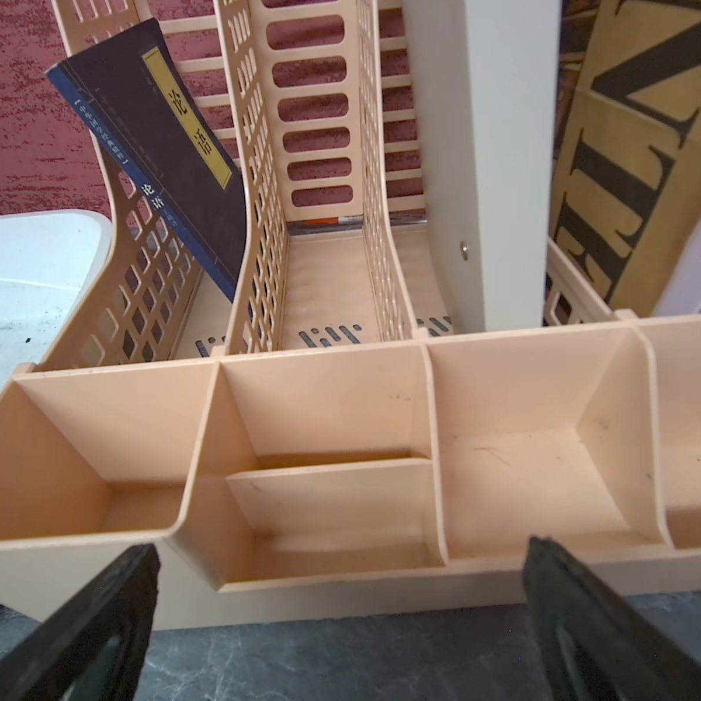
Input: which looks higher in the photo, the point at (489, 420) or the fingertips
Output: the point at (489, 420)
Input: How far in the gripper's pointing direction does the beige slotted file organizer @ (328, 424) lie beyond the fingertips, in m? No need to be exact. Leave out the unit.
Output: 0.09
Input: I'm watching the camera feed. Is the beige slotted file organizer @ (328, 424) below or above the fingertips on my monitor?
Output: above
